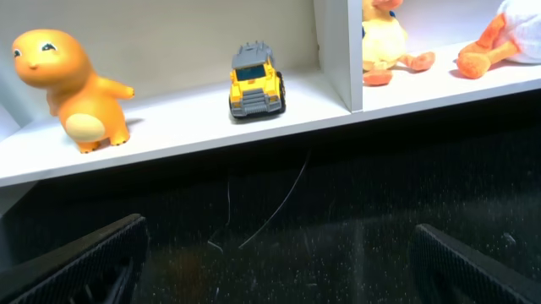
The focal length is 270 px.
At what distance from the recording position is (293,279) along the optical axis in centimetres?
24.4

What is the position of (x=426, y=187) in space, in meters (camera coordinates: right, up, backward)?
(0.180, -0.039, -0.302)

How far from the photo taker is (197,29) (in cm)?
41.2

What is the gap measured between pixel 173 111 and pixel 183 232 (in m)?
0.174

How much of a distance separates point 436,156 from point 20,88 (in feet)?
2.165

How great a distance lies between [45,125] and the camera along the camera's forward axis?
0.463 meters

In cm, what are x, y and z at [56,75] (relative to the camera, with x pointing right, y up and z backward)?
(-20.9, 7.7, -27.2)

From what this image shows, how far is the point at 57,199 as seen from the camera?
1.432ft

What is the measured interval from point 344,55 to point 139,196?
0.333m

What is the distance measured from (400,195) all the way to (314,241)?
0.111m

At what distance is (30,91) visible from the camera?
1.555 ft

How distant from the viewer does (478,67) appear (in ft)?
0.955

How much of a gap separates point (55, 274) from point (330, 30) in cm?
33.4

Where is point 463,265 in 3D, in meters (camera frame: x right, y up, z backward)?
(0.053, -0.030, -0.072)

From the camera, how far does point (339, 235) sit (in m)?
0.273

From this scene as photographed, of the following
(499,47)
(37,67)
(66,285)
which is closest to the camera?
(66,285)

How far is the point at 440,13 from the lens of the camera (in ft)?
1.276

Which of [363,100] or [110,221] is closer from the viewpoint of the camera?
[363,100]

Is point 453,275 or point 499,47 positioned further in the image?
point 499,47

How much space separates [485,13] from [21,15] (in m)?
0.673

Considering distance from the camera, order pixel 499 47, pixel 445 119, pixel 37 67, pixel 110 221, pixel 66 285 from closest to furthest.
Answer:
1. pixel 66 285
2. pixel 37 67
3. pixel 499 47
4. pixel 110 221
5. pixel 445 119

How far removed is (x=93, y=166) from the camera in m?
0.321

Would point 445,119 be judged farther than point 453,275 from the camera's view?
Yes
